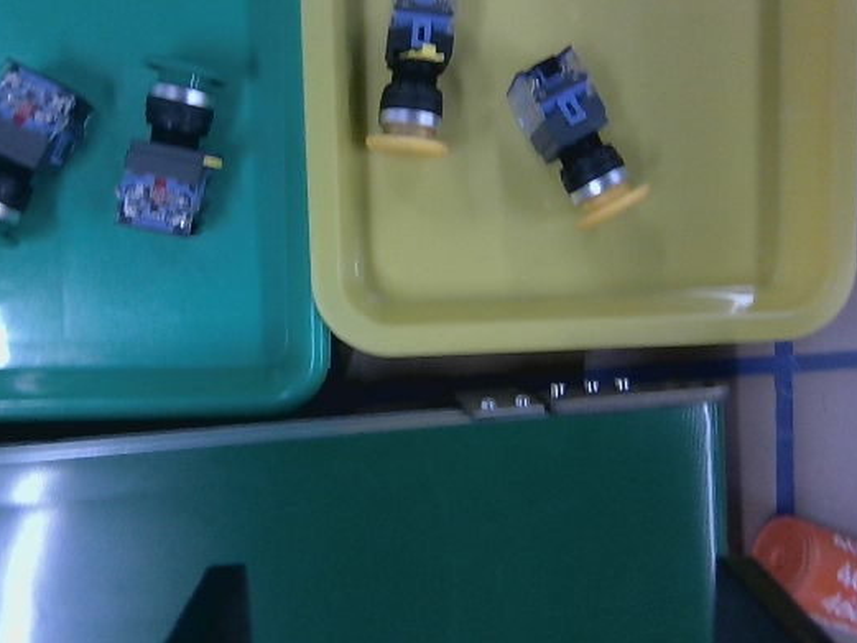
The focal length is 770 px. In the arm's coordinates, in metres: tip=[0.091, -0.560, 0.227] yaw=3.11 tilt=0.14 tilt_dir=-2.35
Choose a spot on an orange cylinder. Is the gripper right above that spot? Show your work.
Orange cylinder: at (856, 589)
Spot straight below the gripper: (414, 438)
Offset right in the image ~ 0.219 m
Offset up in the image ~ -0.089 m
Image right, in the arm's axes = (cos(yaw), sin(yaw)) = (cos(3.11), sin(3.11)) = (-1.000, 0.032)
Image up, in the arm's axes = (-sin(yaw), cos(yaw)) = (-0.032, -1.000)
Move = offset right * image right + offset up * image up = 0.219 * (-1.000, 0.032) + (-0.089) * (-0.032, -1.000) = (-0.216, 0.096) m
New position = tip + move = (0.091, -0.560) + (-0.216, 0.096) = (-0.125, -0.464) m
Length of the move = sqrt((-0.216)**2 + 0.096**2) = 0.236 m
Lined up (within 0.02 m)? 0.236 >= 0.02, so no
